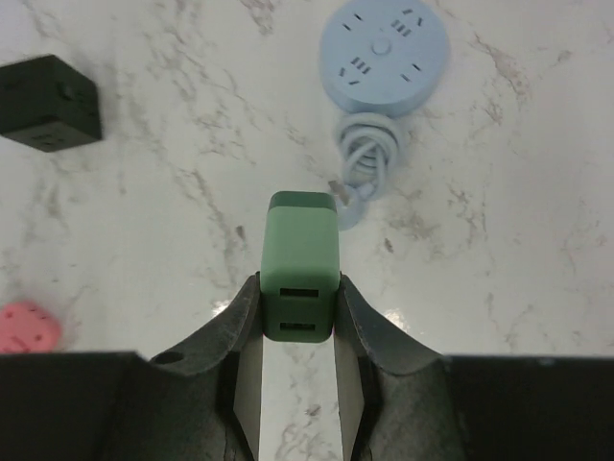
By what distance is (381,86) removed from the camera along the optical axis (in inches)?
11.85

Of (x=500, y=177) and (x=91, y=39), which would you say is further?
(x=91, y=39)

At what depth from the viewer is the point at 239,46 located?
13.82 inches

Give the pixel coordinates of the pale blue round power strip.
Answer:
[384, 48]

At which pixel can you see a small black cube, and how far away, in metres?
(47, 101), 0.301 metres

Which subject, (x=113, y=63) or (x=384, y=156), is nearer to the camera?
(x=384, y=156)

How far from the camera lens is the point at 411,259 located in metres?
0.31

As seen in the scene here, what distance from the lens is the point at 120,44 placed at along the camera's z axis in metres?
0.37

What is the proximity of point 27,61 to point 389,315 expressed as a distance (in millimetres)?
365

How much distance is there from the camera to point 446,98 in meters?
0.32

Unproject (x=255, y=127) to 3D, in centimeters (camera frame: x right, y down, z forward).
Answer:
(-4.5, -9.5, 34.1)

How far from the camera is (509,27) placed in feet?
1.06

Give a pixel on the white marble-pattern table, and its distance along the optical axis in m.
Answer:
[538, 239], 0.304 m

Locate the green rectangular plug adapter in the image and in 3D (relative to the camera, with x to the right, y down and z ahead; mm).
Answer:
(300, 252), at (-2, 7, 126)

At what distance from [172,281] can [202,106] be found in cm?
16.5

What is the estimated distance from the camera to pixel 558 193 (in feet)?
1.00

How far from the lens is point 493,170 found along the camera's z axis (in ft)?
1.03

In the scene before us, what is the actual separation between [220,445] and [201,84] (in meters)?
0.34

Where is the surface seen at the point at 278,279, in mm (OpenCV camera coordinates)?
(-9, 16, 124)

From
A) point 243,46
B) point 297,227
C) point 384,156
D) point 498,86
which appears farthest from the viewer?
point 243,46

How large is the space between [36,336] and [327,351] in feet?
0.85
